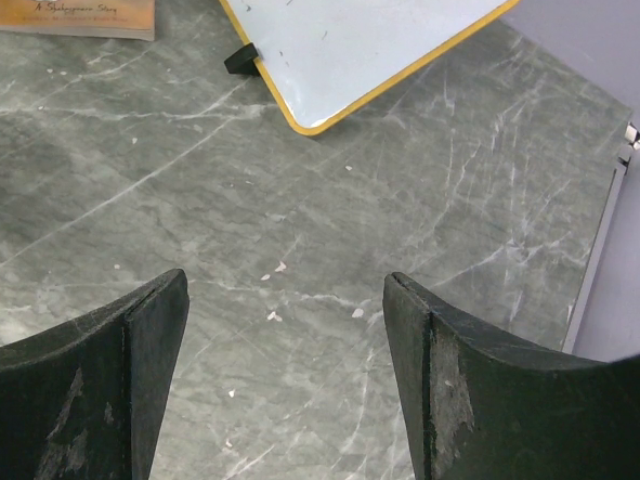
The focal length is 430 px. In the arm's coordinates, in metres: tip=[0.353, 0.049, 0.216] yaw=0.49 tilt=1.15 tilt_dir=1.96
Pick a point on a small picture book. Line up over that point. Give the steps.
Small picture book: pixel (106, 3)
Spot straight below the gripper: (242, 312)
Gap right in the image ≈ -0.133 m
Gap up in the image ≈ 0.266 m
Image right, in the arm's axes = (cos(yaw), sin(yaw)) = (cos(0.49), sin(0.49)) = (0.882, 0.471)
Image up, in the arm's axes = (-sin(yaw), cos(yaw)) = (-0.471, 0.882)
Move = gap right · image right + gap up · image up = -0.133 · (0.882, 0.471) + 0.266 · (-0.471, 0.882) = (-0.243, 0.172) m
Target = tip + move = (0.353, 0.049) + (-0.243, 0.172) = (0.110, 0.221) m
Distance to move = √((-0.243)² + 0.172²) = 0.298 m
Lined up to begin with (within 0.02 m)? 0.298 ≥ 0.02, so no
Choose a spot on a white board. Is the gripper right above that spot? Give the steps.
White board: pixel (335, 35)
Spot straight below the gripper: (242, 312)
Gap right in the image ≈ 0.062 m
Gap up in the image ≈ 0.225 m
Image right, in the arm's axes = (cos(yaw), sin(yaw)) = (cos(0.49), sin(0.49)) = (0.882, 0.471)
Image up, in the arm's axes = (-sin(yaw), cos(yaw)) = (-0.471, 0.882)
Move = gap right · image right + gap up · image up = 0.062 · (0.882, 0.471) + 0.225 · (-0.471, 0.882) = (-0.051, 0.228) m
Target = tip + move = (0.353, 0.049) + (-0.051, 0.228) = (0.302, 0.277) m
Distance to move = √((-0.051)² + 0.228²) = 0.234 m
Lined up (within 0.02 m)? 0.234 ≥ 0.02, so no
